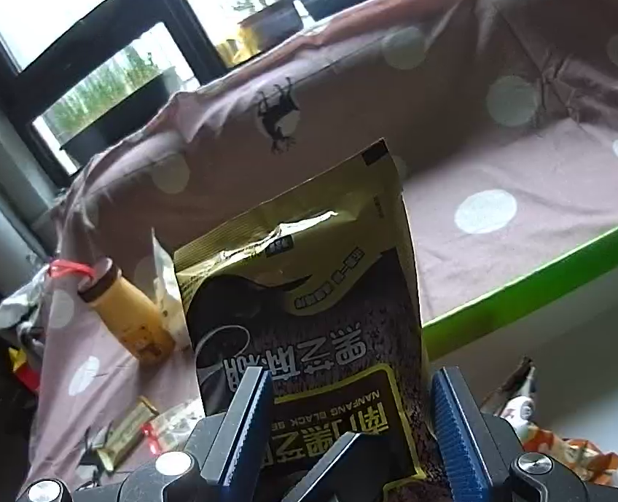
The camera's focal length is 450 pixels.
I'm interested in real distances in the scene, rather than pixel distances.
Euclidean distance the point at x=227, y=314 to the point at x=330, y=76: 52.9 cm.
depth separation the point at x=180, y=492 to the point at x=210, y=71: 113.7 cm.
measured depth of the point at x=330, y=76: 59.7 cm.
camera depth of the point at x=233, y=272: 14.4 cm.
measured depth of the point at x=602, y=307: 27.5 cm.
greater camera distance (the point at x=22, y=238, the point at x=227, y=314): The point at x=22, y=238.
